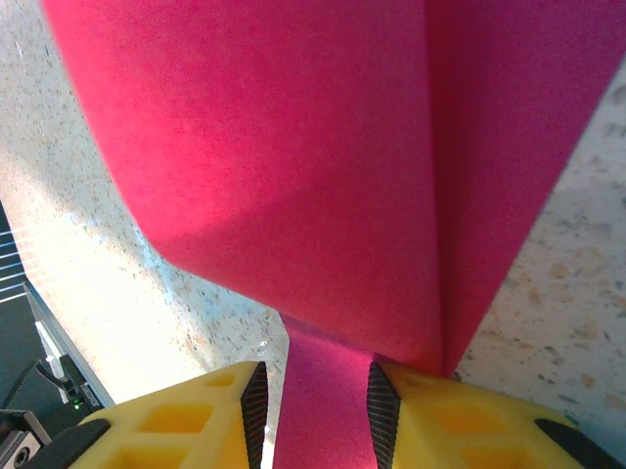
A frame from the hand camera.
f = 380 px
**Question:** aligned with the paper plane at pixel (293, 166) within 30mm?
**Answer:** no

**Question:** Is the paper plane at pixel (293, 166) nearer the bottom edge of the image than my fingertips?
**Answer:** no

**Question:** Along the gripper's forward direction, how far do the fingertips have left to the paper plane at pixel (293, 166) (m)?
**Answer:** 0.014

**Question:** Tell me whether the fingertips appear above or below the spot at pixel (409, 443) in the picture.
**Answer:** above

